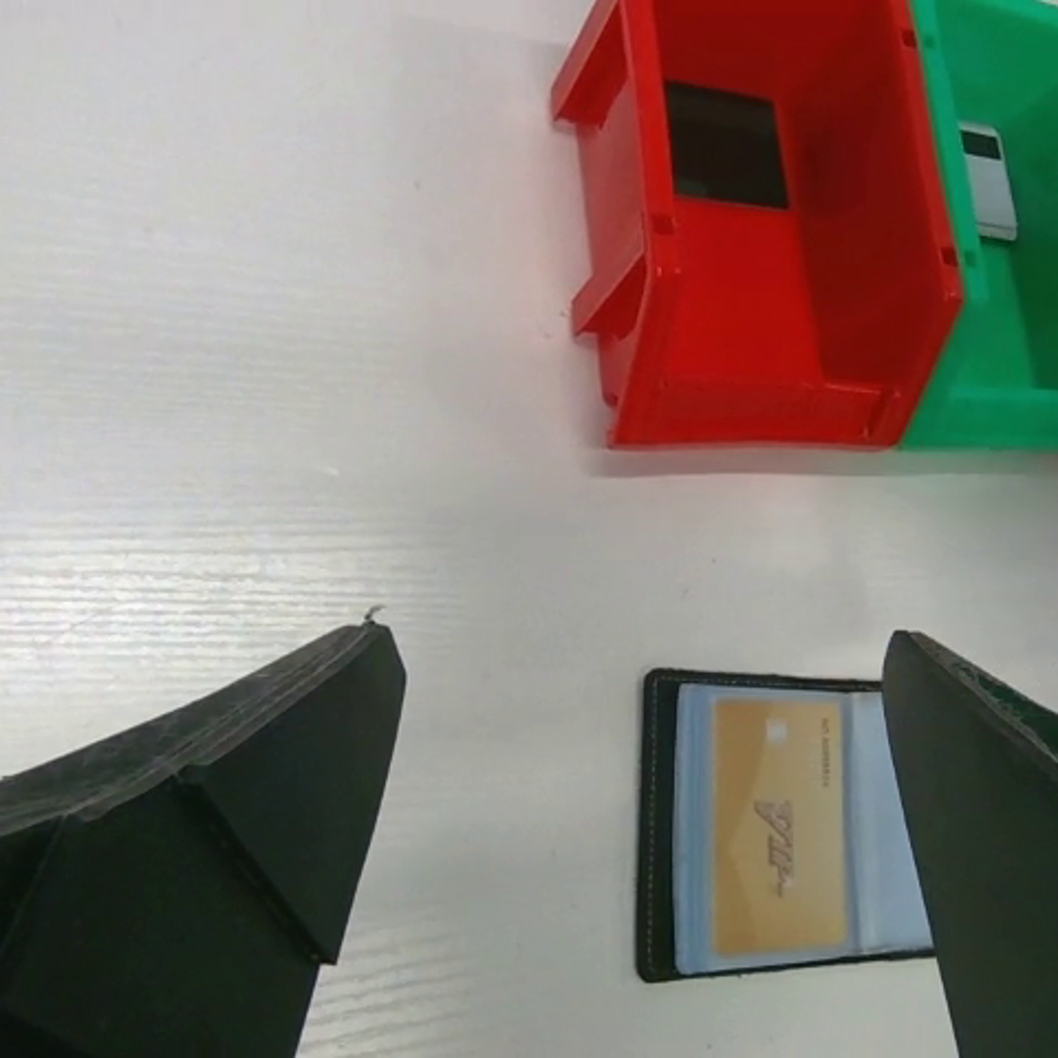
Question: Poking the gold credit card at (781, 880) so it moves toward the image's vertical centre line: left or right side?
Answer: Right.

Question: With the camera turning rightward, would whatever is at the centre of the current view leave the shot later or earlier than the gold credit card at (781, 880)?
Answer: Earlier.

